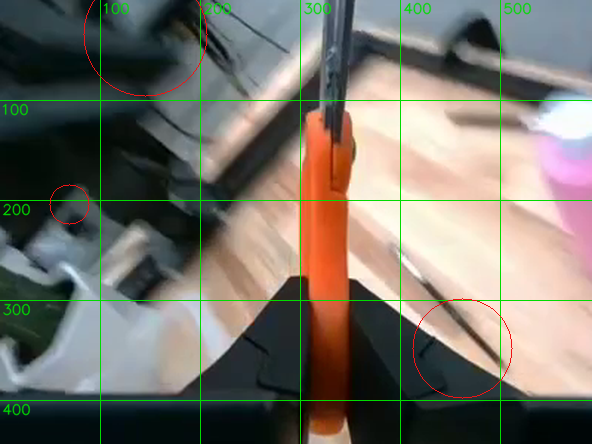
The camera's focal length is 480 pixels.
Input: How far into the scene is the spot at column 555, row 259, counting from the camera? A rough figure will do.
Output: 0.39 meters
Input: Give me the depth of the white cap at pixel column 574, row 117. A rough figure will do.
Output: 0.26 meters
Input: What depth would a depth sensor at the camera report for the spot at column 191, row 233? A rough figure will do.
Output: 0.68 meters
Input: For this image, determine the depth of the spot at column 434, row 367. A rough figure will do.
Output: 0.07 meters
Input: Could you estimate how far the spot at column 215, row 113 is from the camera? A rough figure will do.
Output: 2.81 meters
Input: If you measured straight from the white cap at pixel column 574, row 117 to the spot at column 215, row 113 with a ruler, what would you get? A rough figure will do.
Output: 2.70 meters
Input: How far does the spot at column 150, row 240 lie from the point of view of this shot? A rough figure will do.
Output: 0.71 meters
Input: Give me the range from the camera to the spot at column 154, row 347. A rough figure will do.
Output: 0.60 meters
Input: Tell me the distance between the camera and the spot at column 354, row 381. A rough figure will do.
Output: 0.08 meters
